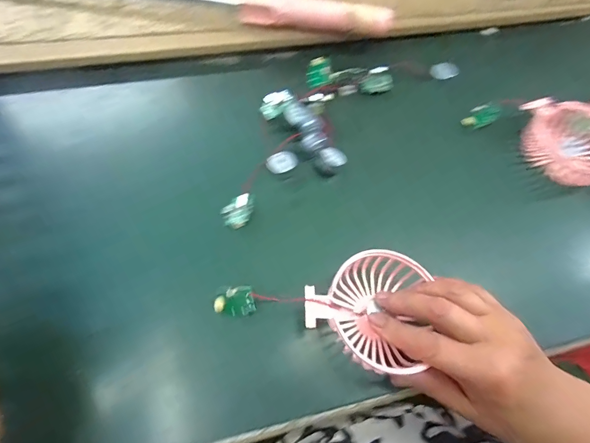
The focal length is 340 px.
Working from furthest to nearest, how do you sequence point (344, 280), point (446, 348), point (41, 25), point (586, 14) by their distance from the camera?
1. point (586, 14)
2. point (41, 25)
3. point (344, 280)
4. point (446, 348)

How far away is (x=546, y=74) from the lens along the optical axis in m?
0.48

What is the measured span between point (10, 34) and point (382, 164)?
0.51 m

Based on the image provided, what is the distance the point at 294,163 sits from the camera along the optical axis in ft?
1.09

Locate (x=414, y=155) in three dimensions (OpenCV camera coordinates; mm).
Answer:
(180, -100, 520)

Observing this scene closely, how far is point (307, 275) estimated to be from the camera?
64.3 cm

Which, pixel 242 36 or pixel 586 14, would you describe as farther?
pixel 586 14

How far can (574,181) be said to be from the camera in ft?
1.13

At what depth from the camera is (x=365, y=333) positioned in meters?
0.27

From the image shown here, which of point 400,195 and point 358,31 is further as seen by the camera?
point 400,195

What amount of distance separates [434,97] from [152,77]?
36.2 cm

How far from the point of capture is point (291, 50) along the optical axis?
410mm

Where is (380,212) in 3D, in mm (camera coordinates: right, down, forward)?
(147, -15, 588)

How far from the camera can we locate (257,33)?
1.280 ft

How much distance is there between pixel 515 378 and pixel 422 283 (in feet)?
0.27

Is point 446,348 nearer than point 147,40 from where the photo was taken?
Yes

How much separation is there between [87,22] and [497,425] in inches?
20.81

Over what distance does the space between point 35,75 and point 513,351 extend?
19.17 inches

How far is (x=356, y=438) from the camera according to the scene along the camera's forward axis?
1.074ft

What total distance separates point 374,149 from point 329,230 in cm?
16.7

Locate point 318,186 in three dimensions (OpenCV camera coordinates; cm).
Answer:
(4.1, -6.4, 61.4)

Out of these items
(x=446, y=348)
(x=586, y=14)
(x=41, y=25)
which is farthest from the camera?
(x=586, y=14)

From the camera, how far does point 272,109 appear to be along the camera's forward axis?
0.35 metres
